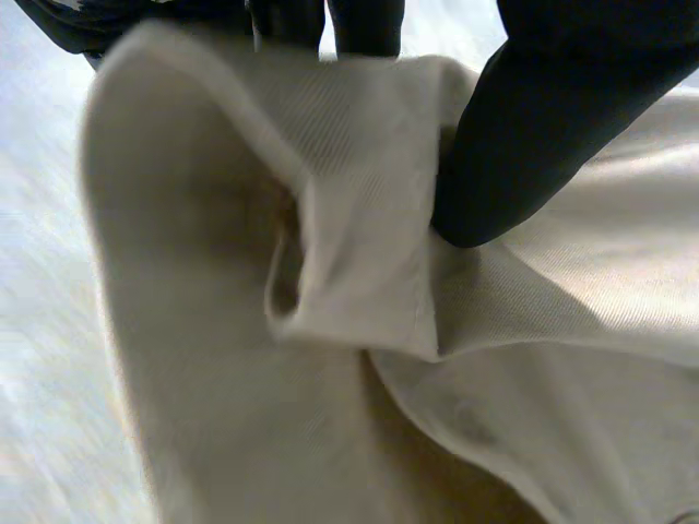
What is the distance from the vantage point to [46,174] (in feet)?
2.406

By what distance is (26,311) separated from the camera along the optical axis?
0.674m

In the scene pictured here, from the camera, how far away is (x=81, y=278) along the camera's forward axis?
2.293 ft

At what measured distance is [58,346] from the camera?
2.191 feet

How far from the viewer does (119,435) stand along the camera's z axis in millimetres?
646

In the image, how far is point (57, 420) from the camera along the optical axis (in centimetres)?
64.1
